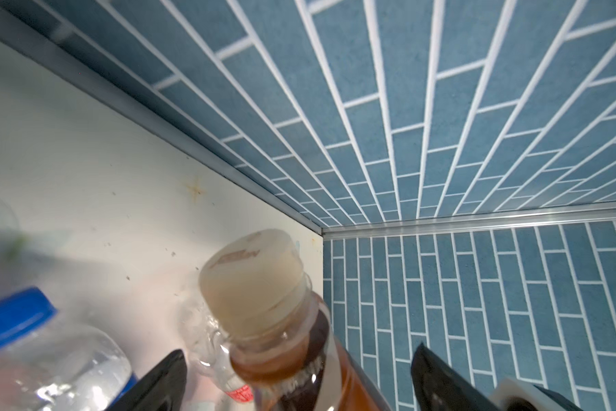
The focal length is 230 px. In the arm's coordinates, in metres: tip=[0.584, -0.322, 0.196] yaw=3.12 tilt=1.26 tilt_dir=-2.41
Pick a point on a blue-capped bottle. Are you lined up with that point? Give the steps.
Blue-capped bottle: at (68, 380)
Spot straight below the gripper: (295, 358)
Offset right in the picture ≈ -0.012 m
Offset up in the picture ≈ -0.020 m
Picture right, in the arm's axes = (cos(yaw), sin(yaw)) = (cos(3.12), sin(3.12)) = (-1.000, 0.022)
Picture up, in the arm's axes = (-sin(yaw), cos(yaw)) = (-0.022, -1.000)
Move = offset right * picture right + offset up * picture up = -0.012 * (-1.000, 0.022) + (-0.020) * (-0.022, -1.000) = (0.012, 0.020) m
Target = tip + move = (0.584, -0.322) + (0.012, 0.020) = (0.596, -0.302) m
Distance to move = sqrt(0.012^2 + 0.020^2) = 0.023 m
Lined up (within 0.02 m)? 0.023 >= 0.02, so no
